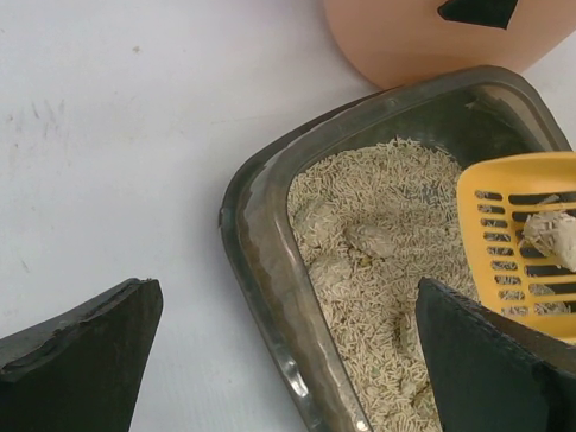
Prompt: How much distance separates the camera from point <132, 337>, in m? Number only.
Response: 0.127

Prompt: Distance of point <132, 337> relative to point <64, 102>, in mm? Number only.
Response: 313

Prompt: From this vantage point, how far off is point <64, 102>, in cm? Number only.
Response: 37.8

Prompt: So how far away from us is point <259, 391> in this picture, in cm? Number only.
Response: 33.7

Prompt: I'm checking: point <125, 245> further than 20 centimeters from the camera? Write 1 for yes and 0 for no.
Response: 1

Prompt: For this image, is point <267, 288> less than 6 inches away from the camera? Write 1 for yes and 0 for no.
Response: 0

